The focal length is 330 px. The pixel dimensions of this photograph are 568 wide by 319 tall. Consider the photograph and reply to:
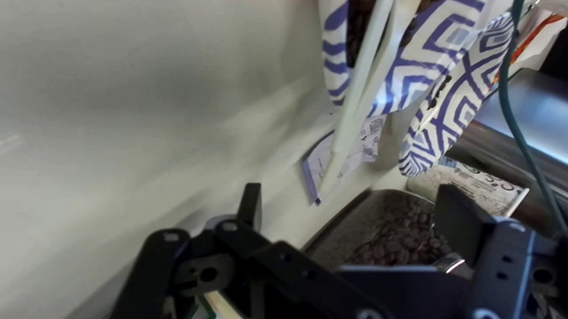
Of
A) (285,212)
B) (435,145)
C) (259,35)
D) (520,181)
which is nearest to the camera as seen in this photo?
(259,35)

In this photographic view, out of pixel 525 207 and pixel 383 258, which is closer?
pixel 383 258

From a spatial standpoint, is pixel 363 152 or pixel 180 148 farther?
pixel 363 152

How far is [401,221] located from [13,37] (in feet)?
0.891

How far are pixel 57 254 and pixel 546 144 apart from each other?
0.518 meters

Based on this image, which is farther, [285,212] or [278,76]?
[285,212]

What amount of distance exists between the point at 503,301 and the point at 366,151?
7.54 inches

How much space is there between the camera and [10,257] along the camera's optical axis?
12.5cm

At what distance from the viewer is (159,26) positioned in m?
0.116

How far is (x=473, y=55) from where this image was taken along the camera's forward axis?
0.304 meters

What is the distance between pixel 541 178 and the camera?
0.379 meters

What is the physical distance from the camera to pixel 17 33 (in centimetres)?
9.2

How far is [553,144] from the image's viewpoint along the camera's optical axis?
417 millimetres

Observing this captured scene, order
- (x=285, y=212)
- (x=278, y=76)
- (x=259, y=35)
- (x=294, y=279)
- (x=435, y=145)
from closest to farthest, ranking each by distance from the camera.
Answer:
(x=294, y=279) < (x=259, y=35) < (x=278, y=76) < (x=285, y=212) < (x=435, y=145)

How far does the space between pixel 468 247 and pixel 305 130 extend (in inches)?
4.53

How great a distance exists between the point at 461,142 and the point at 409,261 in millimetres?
268

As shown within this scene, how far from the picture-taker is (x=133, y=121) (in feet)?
0.422

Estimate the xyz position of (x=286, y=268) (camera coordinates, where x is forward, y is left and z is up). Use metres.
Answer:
(0.087, 0.000, -0.029)

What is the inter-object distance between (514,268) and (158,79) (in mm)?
132

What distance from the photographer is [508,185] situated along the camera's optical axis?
374 millimetres

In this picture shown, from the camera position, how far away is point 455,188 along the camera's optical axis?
0.489 feet

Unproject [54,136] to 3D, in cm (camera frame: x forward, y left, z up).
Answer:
(11.2, 8.0, 0.8)

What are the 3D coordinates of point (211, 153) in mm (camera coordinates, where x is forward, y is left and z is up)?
(166, 38, 4)
